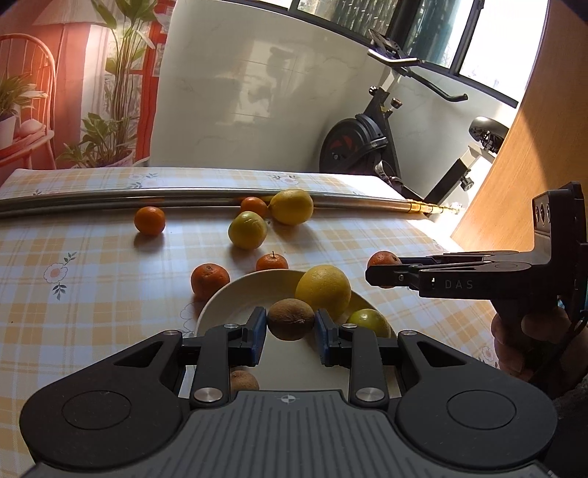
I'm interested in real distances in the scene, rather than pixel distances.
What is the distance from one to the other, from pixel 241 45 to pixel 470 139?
3.911 ft

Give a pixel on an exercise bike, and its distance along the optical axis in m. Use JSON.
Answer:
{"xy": [371, 147], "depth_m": 1.195}

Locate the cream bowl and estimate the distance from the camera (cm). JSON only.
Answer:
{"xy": [235, 298], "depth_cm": 25.8}

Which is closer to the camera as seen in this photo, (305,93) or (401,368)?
(401,368)

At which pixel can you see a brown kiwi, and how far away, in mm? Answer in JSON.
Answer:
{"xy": [291, 318], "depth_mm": 140}

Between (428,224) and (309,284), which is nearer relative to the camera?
(309,284)

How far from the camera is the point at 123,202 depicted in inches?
12.76

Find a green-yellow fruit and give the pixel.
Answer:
(369, 322)

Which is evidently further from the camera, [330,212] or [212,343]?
[330,212]

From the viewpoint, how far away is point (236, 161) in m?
1.53

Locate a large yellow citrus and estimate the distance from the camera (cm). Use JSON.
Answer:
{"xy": [322, 291], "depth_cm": 24.8}

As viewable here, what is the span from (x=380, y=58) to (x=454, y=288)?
1074mm

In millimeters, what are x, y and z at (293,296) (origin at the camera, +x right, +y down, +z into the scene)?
(5, 52, 293)

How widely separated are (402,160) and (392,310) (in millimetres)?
1285

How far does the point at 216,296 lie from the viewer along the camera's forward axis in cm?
24.0

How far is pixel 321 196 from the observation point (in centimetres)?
46.8

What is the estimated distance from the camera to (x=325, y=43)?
3.967 feet

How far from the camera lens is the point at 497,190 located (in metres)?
0.48

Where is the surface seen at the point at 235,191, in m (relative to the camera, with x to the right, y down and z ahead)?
(-0.079, -0.086, 0.398)

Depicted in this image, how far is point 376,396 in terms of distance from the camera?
0.198 ft

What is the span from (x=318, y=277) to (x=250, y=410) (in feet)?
0.66

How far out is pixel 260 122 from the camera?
1431mm
